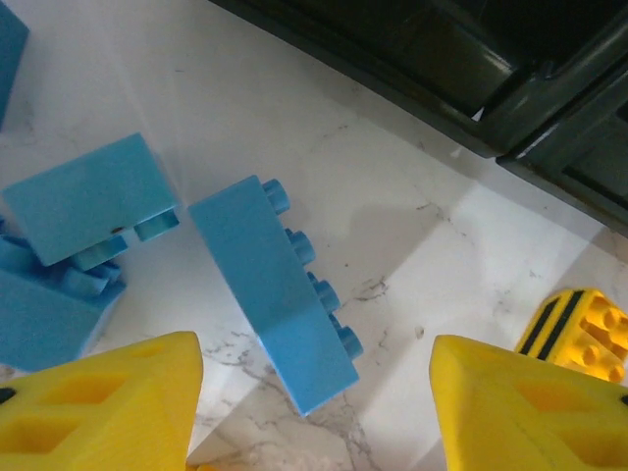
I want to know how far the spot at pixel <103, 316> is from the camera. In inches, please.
3.8 in
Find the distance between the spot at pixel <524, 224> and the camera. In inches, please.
6.2 in
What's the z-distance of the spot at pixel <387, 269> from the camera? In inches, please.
5.6 in
